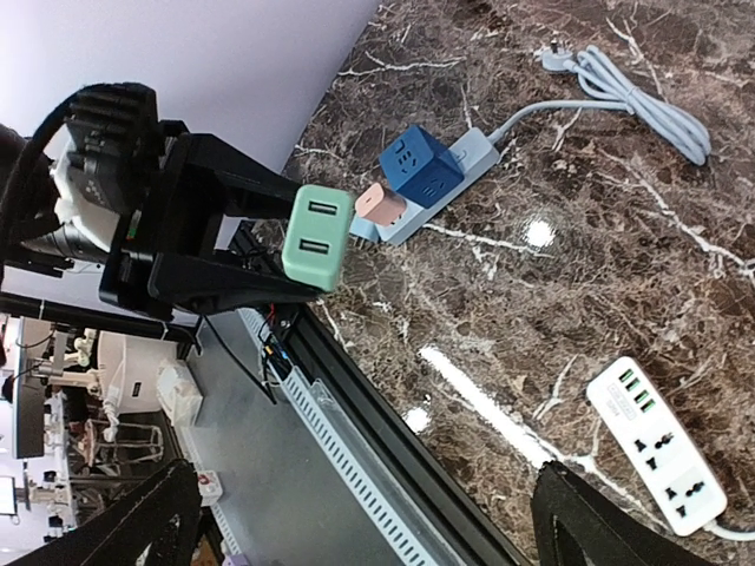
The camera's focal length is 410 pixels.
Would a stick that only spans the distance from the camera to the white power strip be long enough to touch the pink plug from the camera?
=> no
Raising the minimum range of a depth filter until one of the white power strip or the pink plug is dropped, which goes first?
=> the white power strip
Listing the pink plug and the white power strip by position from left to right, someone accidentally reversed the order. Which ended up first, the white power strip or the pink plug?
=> the white power strip
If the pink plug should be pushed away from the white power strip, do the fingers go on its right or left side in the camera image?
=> right
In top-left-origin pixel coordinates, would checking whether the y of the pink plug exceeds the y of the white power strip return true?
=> no
